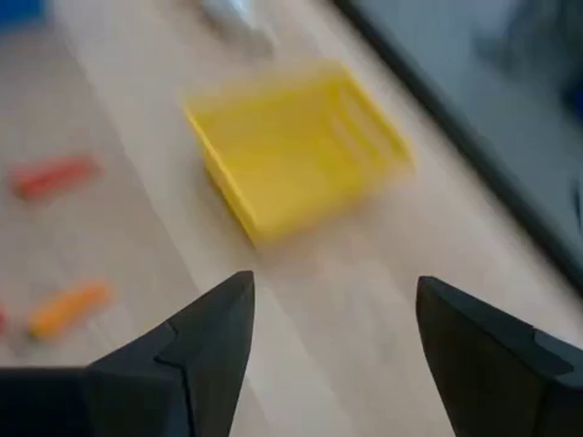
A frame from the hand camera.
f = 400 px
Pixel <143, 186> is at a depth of 0.311 metres.
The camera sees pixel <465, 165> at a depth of 0.411 metres.
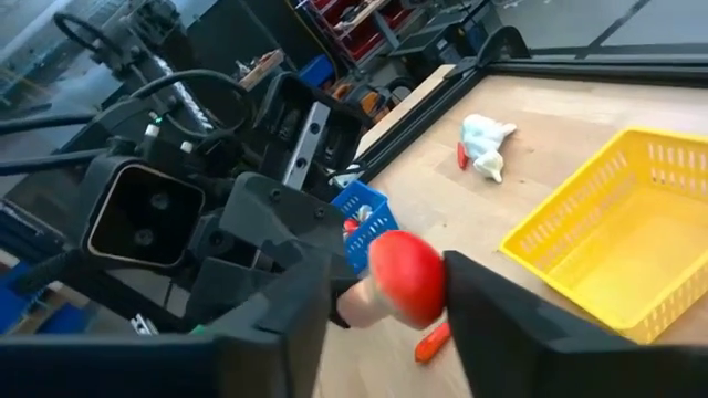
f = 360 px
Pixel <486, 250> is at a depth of 0.375 metres.
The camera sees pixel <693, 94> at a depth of 0.345 metres.
